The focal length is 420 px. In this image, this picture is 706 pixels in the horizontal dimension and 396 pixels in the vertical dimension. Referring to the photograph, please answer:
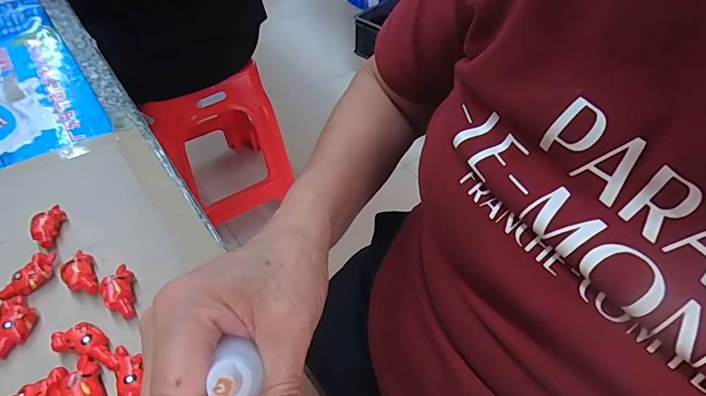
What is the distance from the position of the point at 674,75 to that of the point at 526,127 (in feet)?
0.20

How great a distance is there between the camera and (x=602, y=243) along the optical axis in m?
0.18

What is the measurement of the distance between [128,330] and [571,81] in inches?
11.22

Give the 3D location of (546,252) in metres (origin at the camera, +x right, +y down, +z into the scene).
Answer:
(0.092, 0.026, 0.201)

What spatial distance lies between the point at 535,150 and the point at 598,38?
54mm

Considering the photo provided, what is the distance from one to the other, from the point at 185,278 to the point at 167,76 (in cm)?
82.9

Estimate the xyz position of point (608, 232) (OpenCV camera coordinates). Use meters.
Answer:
(0.111, 0.015, 0.184)

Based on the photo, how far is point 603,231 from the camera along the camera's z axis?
0.605 ft

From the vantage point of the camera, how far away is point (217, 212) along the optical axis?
111.8 centimetres

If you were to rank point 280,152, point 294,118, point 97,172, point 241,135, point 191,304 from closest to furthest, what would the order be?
point 191,304 → point 97,172 → point 280,152 → point 241,135 → point 294,118

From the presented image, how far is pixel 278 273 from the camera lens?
0.619ft

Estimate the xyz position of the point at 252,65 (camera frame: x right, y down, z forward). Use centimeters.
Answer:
(-23.5, -31.1, 99.1)

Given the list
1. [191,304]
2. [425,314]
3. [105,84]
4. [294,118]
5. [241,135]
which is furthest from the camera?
[294,118]

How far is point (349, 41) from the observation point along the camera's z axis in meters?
2.68

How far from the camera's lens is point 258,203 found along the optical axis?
3.855ft

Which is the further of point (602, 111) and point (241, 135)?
point (241, 135)

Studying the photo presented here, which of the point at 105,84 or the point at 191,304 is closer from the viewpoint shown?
the point at 191,304

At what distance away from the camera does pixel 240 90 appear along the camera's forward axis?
99.4cm

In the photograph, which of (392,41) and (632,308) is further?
(392,41)

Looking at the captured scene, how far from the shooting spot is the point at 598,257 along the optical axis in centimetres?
18.0

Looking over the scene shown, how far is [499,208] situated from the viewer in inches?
8.45

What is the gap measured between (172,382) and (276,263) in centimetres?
6.3

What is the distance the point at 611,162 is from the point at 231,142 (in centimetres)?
136.9
